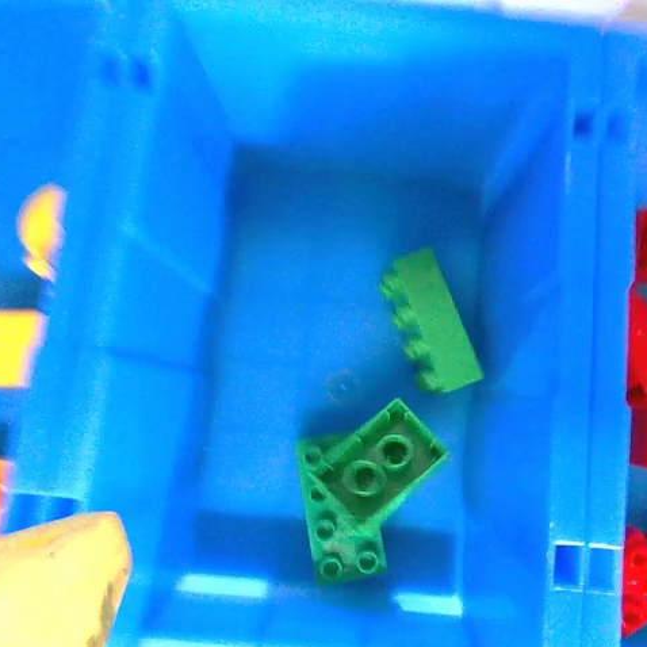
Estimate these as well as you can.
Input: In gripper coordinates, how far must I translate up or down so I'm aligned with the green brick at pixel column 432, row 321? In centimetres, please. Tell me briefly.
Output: Go 2.4 centimetres down.
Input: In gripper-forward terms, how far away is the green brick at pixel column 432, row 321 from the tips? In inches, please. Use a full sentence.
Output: Along the tool axis, the green brick at pixel column 432, row 321 sits beyond the tool tip by 5.7 inches.
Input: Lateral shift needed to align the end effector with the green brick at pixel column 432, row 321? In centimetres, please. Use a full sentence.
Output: The left/right gap between the gripper fingers and the green brick at pixel column 432, row 321 measures 2.1 centimetres to the right.
